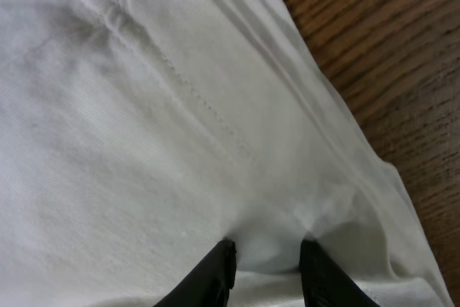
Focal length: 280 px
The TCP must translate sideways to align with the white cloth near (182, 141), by 2.6 cm to the left.
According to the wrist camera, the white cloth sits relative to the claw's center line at 3.9 cm up.
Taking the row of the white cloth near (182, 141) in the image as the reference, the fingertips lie below it.
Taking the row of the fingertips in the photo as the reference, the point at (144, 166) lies above it.
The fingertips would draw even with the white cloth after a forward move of 0.6 cm.
